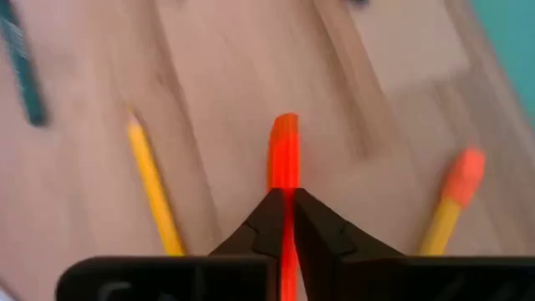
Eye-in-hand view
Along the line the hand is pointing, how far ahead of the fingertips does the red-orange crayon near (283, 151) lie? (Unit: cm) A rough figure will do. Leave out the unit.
2

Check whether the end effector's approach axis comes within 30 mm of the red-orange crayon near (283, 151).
Yep.

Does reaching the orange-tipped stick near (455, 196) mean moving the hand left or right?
right

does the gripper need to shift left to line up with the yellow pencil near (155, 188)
Yep.

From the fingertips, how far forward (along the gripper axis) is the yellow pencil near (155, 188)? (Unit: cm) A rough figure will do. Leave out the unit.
2

